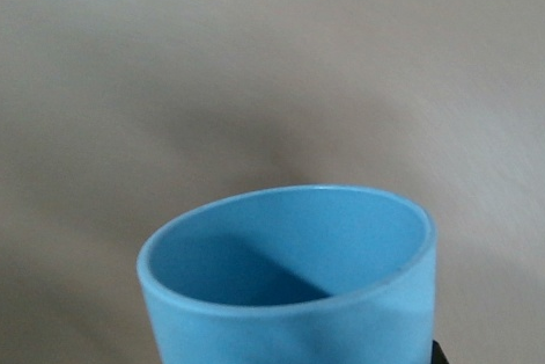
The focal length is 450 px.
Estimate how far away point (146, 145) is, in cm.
24.8
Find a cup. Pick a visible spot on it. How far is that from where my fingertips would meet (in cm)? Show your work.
Where the fingertips would meet: pixel (311, 356), depth ≈ 16.4 cm
Cup: pixel (247, 347), depth ≈ 9.1 cm
Forward = object depth − fingertip depth = 9.1 − 16.4 = -7.3 cm
Right of the fingertips ≈ -0.8 cm
Down from the fingertips ≈ -2.8 cm
Total distance = √(forward² + right² + down²) = √((-7.3)² + (-0.8)² + (-2.8)²) = 7.9 cm
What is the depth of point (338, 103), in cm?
23.7
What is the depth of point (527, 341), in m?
0.245
